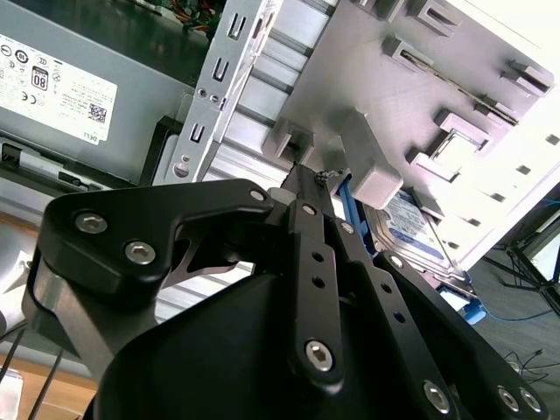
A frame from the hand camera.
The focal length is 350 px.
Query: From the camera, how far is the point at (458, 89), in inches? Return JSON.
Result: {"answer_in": 13}
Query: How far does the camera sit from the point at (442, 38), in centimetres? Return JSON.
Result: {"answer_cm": 31}
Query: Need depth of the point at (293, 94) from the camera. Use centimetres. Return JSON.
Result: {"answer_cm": 34}
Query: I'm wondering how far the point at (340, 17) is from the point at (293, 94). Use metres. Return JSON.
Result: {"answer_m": 0.08}
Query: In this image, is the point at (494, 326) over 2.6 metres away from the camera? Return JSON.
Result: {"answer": false}
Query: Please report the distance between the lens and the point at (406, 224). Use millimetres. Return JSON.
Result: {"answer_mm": 314}
